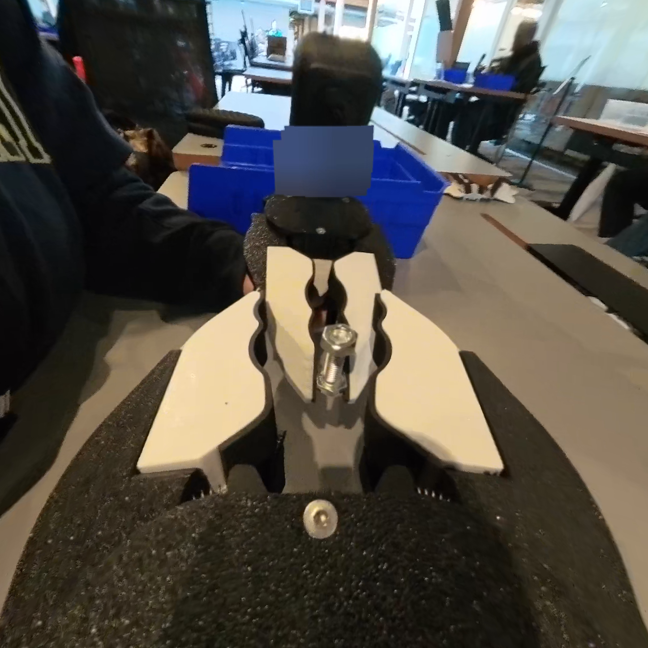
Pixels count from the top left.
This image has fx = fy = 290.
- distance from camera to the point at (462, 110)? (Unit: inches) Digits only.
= 115.4
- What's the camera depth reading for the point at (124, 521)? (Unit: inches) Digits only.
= 2.0
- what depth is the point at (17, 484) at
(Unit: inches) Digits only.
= 6.4
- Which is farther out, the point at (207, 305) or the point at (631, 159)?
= point at (631, 159)
